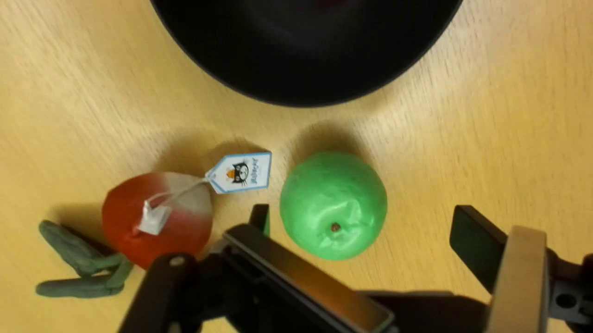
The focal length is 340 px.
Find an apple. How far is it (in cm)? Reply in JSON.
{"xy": [334, 195], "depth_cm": 22.2}
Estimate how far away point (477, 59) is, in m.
0.24
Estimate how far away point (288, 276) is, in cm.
8.9
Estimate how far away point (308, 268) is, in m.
0.09
